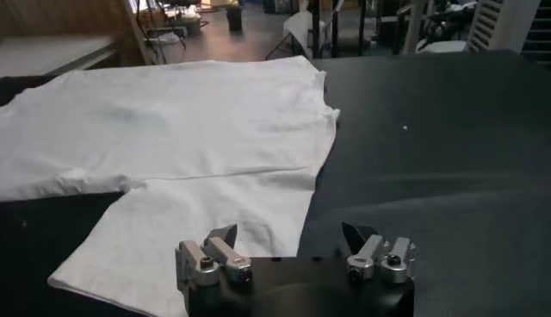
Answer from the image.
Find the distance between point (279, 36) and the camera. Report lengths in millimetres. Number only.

4247

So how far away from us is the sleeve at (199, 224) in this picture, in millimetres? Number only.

265

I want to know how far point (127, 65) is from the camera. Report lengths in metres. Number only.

1.210

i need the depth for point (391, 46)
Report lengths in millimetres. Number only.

3347

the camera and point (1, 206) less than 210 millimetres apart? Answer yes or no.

no

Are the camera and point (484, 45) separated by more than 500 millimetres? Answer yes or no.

yes

